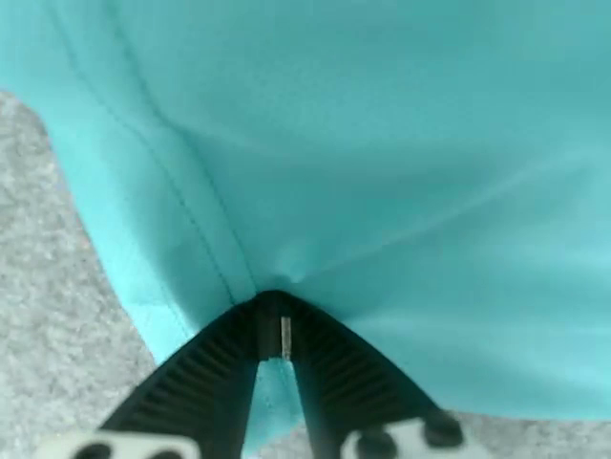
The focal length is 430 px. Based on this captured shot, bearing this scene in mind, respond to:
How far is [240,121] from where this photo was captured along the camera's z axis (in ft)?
0.305

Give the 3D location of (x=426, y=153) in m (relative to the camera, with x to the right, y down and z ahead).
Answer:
(0.028, -0.017, 0.097)

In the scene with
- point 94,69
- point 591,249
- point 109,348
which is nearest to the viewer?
point 94,69

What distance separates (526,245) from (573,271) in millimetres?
15

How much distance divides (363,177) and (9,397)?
0.132 metres

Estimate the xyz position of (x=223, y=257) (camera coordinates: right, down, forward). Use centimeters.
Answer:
(-2.0, 0.7, 10.9)

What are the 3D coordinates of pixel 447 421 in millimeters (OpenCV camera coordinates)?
(26, 34, 78)

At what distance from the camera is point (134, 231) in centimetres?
10.1

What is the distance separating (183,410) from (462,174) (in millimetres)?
79

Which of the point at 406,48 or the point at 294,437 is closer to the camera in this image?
the point at 406,48

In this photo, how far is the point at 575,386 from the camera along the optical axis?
12.3 cm

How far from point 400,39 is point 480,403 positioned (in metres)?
0.102

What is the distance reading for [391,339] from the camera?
11.9 cm

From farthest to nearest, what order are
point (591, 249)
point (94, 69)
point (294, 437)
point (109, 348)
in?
point (294, 437) → point (109, 348) → point (591, 249) → point (94, 69)

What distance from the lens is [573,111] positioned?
0.093 metres

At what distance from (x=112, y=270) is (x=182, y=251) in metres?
0.020

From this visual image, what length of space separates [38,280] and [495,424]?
153mm

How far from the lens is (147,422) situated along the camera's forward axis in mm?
82

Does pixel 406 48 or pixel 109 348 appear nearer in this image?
pixel 406 48

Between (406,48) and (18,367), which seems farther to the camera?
(18,367)

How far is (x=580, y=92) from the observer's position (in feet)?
0.299

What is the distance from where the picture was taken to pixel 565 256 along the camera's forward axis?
0.109 metres

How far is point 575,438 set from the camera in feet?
0.526
